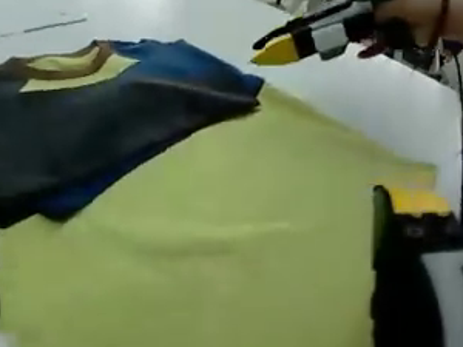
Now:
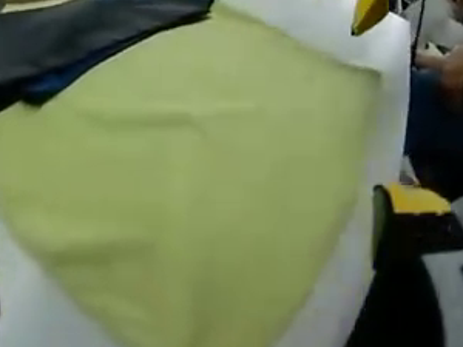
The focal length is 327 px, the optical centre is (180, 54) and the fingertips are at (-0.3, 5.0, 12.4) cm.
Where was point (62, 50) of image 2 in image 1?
[89, 153]
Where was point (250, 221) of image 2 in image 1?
out of view
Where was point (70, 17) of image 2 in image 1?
[100, 105]
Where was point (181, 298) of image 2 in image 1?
out of view
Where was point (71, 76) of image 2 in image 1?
[98, 187]
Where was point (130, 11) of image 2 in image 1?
[168, 101]
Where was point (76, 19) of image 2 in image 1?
[107, 108]
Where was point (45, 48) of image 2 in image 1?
[70, 148]
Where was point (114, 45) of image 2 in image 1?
[150, 148]
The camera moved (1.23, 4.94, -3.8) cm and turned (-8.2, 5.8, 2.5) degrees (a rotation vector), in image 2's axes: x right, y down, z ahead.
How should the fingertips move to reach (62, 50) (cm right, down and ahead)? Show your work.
In image 1: (89, 153)
Lens distortion: too large to triangulate
Depth by eye ≈ 28.0 cm
Right of the camera ≈ -10.6 cm
Down from the camera ≈ -0.4 cm
From the fingertips = (right, down, depth) - fingertips = (-10.6, -0.4, 28.0) - (-0.3, 5.0, 12.4) = (-10.3, -5.4, 15.6) cm
Between the fingers? no
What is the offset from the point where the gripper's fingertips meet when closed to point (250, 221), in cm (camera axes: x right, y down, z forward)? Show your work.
In image 1: out of view, so can't triangulate
Depth by eye ≈ 17.6 cm
Right of the camera ≈ 4.3 cm
Down from the camera ≈ 10.1 cm
From the fingertips = (right, down, depth) - fingertips = (4.3, 10.1, 17.6) - (-0.3, 5.0, 12.4) = (4.6, 5.1, 5.2) cm
Between the fingers? no
